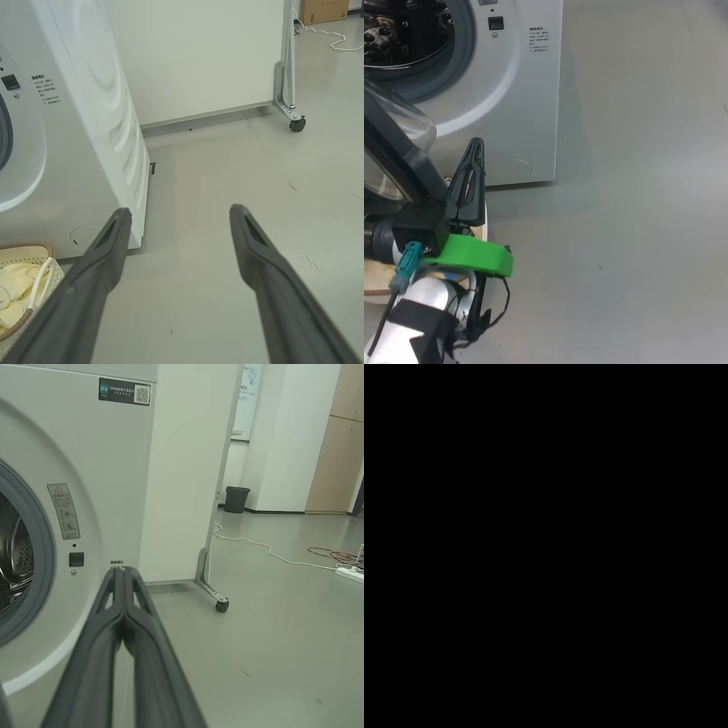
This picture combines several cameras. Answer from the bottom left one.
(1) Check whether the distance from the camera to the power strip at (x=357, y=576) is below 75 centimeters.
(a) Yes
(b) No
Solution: (b)
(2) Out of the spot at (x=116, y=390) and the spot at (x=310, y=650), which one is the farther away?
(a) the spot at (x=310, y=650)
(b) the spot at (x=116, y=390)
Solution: (a)
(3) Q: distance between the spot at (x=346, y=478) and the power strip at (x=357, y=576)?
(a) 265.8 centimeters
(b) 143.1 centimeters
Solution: (a)
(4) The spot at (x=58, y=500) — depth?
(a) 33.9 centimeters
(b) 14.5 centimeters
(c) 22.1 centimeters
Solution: (a)
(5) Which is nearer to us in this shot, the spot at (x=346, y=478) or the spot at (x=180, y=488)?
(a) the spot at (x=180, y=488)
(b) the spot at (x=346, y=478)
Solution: (a)
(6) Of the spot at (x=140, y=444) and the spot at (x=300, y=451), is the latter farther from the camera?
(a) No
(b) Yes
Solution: (b)
